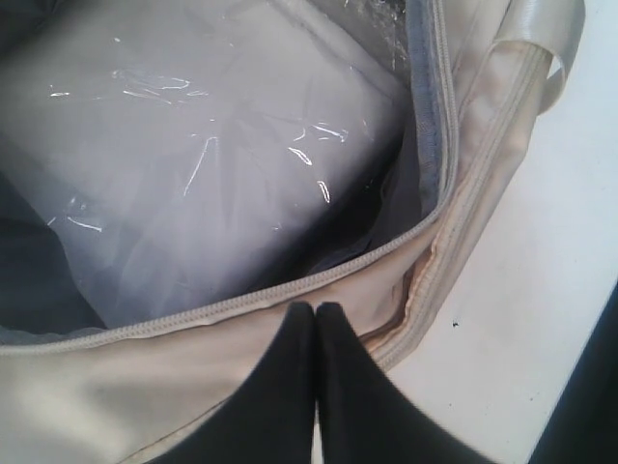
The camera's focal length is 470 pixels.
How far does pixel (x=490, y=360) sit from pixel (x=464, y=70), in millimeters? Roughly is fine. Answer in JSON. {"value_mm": 186}
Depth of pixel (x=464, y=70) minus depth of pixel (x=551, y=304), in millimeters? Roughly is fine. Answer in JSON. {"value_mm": -107}
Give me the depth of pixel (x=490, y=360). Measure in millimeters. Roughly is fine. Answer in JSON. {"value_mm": 296}
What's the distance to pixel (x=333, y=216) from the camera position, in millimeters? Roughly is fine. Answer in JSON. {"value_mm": 283}
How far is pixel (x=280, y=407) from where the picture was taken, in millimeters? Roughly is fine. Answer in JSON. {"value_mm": 73}
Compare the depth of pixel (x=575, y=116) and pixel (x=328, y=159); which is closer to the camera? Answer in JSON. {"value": "pixel (x=328, y=159)"}
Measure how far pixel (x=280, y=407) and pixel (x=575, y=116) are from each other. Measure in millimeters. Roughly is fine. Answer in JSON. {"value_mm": 333}
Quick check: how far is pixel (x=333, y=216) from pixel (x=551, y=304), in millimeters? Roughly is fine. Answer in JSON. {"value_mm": 151}
